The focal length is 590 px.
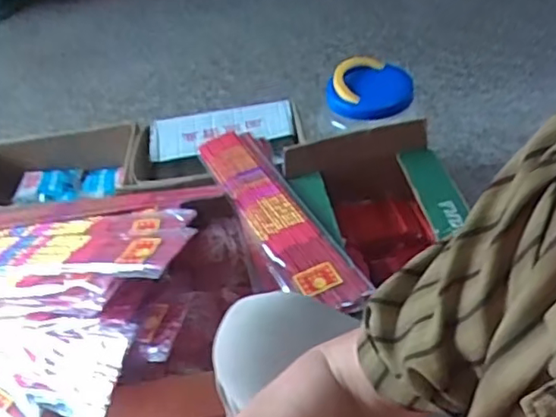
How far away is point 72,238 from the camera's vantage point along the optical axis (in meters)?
0.846

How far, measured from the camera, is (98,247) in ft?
2.592

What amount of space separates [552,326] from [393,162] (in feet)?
2.664

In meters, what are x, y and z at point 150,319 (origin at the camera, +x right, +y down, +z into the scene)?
(-0.167, 0.146, 0.767)

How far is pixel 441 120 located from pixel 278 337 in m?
1.052

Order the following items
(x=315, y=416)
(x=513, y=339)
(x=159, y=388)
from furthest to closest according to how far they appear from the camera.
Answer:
(x=159, y=388), (x=315, y=416), (x=513, y=339)

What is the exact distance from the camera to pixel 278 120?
114.3cm

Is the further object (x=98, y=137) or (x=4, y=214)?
(x=98, y=137)

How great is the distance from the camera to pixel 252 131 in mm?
1101

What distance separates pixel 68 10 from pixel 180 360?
1052 mm

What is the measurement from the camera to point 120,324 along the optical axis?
73.1 centimetres

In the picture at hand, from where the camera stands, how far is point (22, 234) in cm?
89.5

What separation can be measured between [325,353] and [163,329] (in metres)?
0.406

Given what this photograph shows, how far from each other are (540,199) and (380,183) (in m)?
0.787

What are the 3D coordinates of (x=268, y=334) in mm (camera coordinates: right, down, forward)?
(-9, 111, 520)

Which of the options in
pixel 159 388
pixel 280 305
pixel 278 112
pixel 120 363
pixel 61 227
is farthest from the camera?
pixel 278 112

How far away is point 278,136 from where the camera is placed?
112.2 centimetres

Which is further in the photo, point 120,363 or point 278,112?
point 278,112

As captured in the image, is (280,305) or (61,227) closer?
(280,305)

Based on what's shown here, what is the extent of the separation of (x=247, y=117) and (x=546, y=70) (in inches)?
36.73

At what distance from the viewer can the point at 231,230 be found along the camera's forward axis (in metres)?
1.054

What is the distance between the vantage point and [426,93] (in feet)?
4.878

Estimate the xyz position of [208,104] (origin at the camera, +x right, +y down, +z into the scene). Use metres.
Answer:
(-0.163, -0.244, 1.371)
